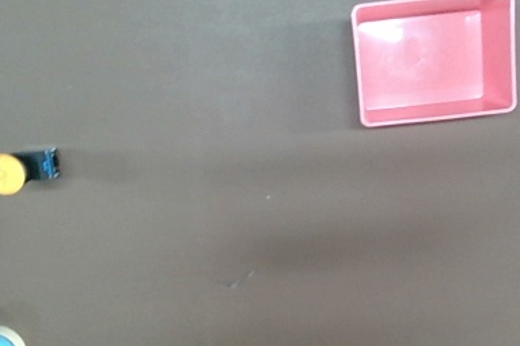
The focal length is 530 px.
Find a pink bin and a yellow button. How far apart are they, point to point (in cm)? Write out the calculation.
Pink bin: at (435, 57), depth ~ 53.9 cm
Yellow button: at (3, 173), depth ~ 49.3 cm
Offset in the image plane ~ 43.6 cm
Depth offset = 53.9 - 49.3 = 4.6 cm
Distance = sqrt(offset in the image plane**2 + depth offset**2) = sqrt(43.6**2 + 4.6**2) = 43.8 cm
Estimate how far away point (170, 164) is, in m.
0.567
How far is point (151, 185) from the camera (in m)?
0.572
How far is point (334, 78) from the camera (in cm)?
54.6
